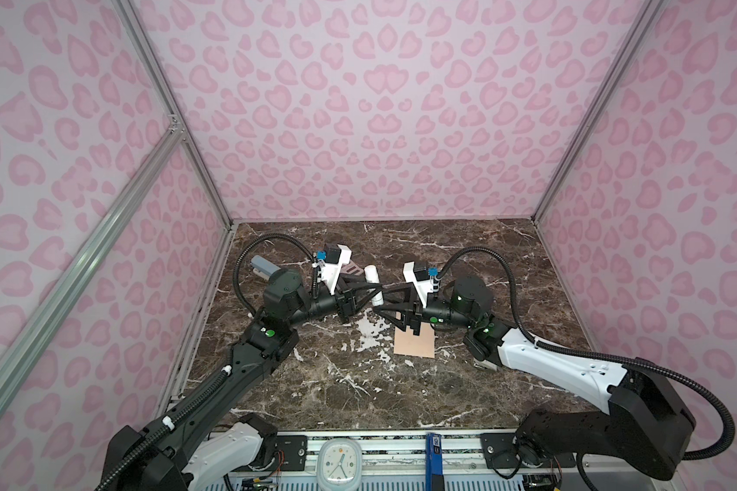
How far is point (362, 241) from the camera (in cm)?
116.8
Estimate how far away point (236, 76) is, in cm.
87.5
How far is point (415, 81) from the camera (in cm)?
89.5
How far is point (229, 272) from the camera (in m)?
1.090
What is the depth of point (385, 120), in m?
0.978
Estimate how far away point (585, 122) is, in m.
0.957
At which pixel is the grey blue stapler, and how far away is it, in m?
(263, 268), 1.030 m
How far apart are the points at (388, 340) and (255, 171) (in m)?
0.707
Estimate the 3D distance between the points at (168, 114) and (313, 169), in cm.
43.4
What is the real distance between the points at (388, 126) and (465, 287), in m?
0.602
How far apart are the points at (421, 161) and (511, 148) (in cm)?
28.6
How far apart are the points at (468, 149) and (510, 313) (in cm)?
53.0
